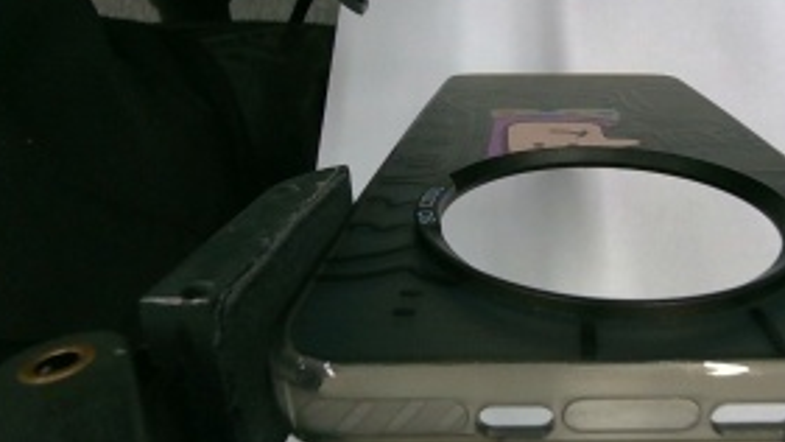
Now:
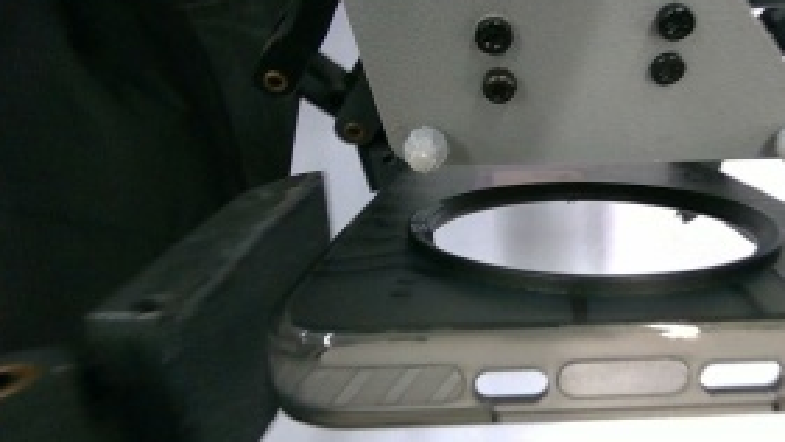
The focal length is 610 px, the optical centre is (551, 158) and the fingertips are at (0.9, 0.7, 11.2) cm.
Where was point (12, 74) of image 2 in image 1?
[54, 61]
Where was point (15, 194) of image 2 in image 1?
[51, 167]
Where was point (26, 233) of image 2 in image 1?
[59, 205]
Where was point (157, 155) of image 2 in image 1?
[183, 147]
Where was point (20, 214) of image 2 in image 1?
[55, 186]
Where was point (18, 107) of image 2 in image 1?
[58, 89]
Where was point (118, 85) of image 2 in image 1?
[150, 80]
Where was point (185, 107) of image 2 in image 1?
[209, 110]
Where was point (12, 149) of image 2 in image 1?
[51, 126]
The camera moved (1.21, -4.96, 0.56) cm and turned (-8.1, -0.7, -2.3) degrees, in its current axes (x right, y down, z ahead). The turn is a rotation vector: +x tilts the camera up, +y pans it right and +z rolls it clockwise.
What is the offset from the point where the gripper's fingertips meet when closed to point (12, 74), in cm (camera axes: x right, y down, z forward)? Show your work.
In image 1: (54, 61)
Lens distortion: small
With the camera's turn undone = (54, 61) rotated by (8.1, 0.7, 2.3) degrees = (55, -49)
Parallax in y = -49 − 74 = -123 px
Pixels from centre = -49 − 158 = -207 px
Depth = (focal length × move down − pixels from centre × move ahead) ÷ parallax = (610 × (-4.96) − (-207) × 0.56) ÷ (-123) = (-3025.6 − (-115.92)) ÷ (-123) = -2909.68 ÷ (-123) = 23.7 cm
Right of the camera ≈ -21.2 cm
Down from the camera ≈ -3.3 cm
From the fingertips = (right, down, depth) − fingertips = (-21.2, -3.3, 23.7) − (0.9, 0.7, 11.2) = (-22.1, -4.0, 12.5) cm
Would closing now pinch that exact spot? no
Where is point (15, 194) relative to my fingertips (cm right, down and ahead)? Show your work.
In image 1: (51, 167)
Lens distortion: small
With the camera's turn undone = (51, 167) rotated by (8.1, 0.7, 2.3) degrees = (60, 61)
Parallax in y = 61 − 194 = -133 px
Pixels from centre = 61 − 158 = -97 px
Depth = (focal length × move down − pixels from centre × move ahead) ÷ parallax = (610 × (-4.96) − (-97) × 0.56) ÷ (-133) = (-3025.6 − (-54.32)) ÷ (-133) = -2971.28 ÷ (-133) = 22.3 cm
Right of the camera ≈ -19.8 cm
Down from the camera ≈ 1.3 cm
From the fingertips = (right, down, depth) − fingertips = (-19.8, 1.3, 22.3) − (0.9, 0.7, 11.2) = (-20.7, 0.6, 11.1) cm
Would closing now pinch that exact spot? no
